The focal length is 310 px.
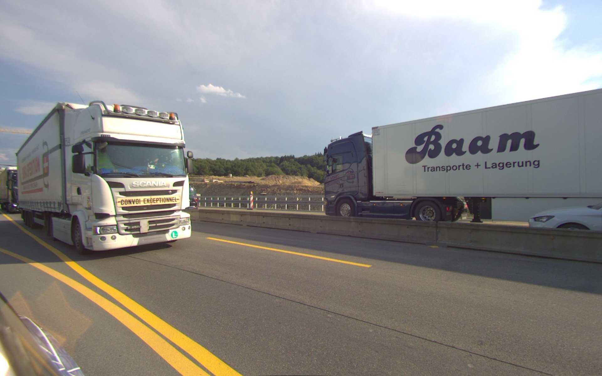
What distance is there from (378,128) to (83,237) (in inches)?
426

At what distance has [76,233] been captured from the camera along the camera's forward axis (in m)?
7.67

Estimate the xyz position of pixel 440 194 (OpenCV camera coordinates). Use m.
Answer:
(5.22, 0.27, 11.32)

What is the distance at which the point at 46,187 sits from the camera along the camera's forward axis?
10.5 m

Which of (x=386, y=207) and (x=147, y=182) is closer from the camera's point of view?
(x=147, y=182)

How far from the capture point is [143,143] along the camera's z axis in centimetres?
801

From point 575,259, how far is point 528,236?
81cm

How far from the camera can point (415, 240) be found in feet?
26.5

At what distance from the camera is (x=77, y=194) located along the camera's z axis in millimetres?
7805

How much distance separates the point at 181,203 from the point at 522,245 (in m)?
8.25

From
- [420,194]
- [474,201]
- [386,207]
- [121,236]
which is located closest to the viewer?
[121,236]

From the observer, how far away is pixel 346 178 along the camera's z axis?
14254mm

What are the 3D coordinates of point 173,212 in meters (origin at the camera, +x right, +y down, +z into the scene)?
(-3.36, 0.67, 8.54)

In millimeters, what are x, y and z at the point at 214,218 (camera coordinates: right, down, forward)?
(-3963, 1480, 15117)

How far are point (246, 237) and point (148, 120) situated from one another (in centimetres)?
438

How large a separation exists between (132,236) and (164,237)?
30.6 inches

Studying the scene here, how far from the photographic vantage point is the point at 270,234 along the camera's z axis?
10.6 m

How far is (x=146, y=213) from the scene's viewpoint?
8069 millimetres

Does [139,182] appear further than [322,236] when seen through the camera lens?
No

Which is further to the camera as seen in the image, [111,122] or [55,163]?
[55,163]

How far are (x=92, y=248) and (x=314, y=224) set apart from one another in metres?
6.29

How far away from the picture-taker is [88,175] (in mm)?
7332

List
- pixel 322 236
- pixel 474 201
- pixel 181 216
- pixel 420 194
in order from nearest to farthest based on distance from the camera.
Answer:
pixel 181 216, pixel 322 236, pixel 474 201, pixel 420 194
